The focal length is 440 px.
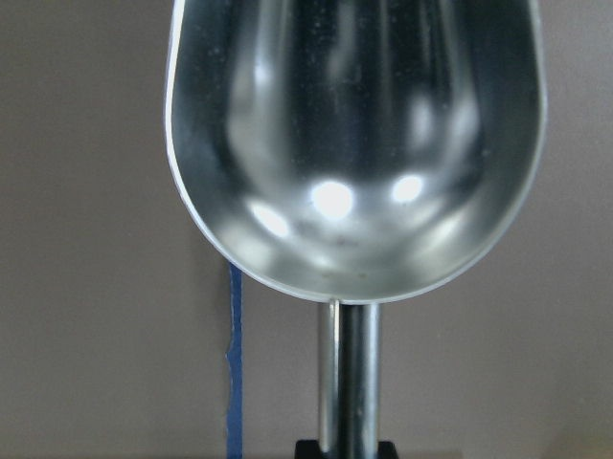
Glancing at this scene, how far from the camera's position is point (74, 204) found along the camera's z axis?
0.776ft

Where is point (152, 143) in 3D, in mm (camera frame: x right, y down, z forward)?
(-81, -44, 231)

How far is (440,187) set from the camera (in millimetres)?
137

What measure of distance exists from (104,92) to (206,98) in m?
0.119

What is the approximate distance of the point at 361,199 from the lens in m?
0.136

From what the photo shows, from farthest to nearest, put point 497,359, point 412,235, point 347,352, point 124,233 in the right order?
1. point 497,359
2. point 124,233
3. point 412,235
4. point 347,352

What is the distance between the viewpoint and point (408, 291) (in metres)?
0.119

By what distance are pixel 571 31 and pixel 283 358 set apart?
0.238 m

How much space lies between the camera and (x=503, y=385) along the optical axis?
0.918ft

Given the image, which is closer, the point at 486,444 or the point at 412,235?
the point at 412,235

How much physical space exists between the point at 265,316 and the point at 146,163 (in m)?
0.108

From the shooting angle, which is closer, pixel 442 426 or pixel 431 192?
pixel 431 192

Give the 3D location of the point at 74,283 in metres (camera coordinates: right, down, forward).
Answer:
(-0.131, 0.031, 0.248)

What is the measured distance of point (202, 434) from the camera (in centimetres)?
27.7

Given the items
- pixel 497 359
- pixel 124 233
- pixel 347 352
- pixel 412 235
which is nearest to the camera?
pixel 347 352

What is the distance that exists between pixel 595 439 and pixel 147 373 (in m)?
0.294

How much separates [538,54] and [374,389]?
0.117m

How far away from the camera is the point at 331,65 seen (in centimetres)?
13.8

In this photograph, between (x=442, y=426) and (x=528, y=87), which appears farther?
(x=442, y=426)

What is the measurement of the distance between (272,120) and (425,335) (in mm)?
183

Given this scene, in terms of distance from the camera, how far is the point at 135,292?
0.824ft

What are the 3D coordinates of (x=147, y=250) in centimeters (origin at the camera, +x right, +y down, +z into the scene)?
(-8.9, 1.2, 24.5)

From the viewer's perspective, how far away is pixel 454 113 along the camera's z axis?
0.139 m
